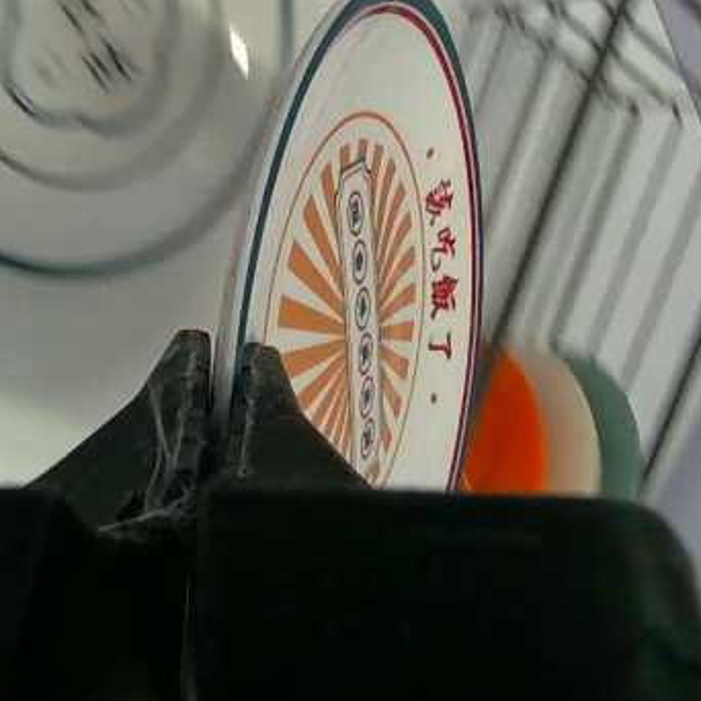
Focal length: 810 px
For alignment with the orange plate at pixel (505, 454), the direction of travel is right.
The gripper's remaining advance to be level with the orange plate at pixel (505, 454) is 96 millimeters.
